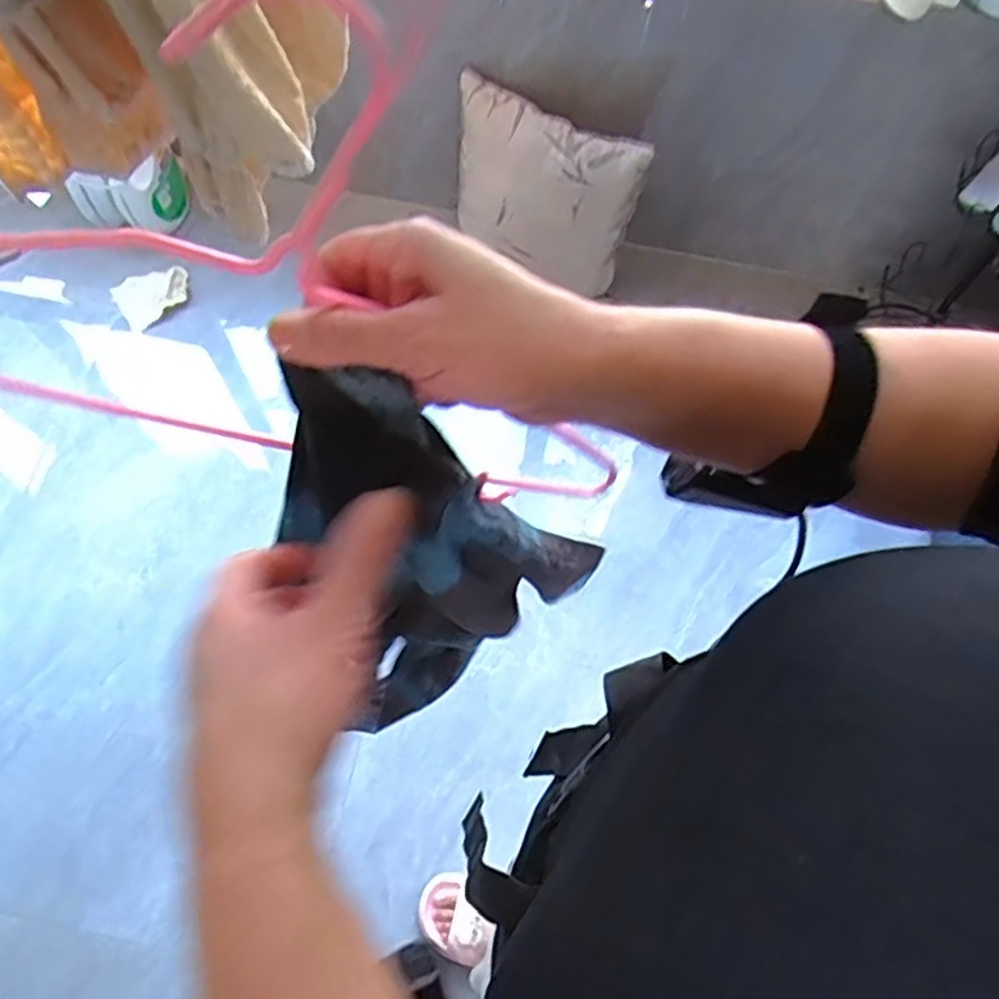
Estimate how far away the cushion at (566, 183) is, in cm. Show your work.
Endpoints: (460, 76), (653, 157)
Real size ≈ 41.1 cm
Apparent size = √((653 − 460)² + (157 − 76)²) = 209 px
Focal length ≈ 750 px
Distance from the camera = focal length × real size ÷ apparent size = 750 × 41.1 ÷ 209 = 147.5 cm
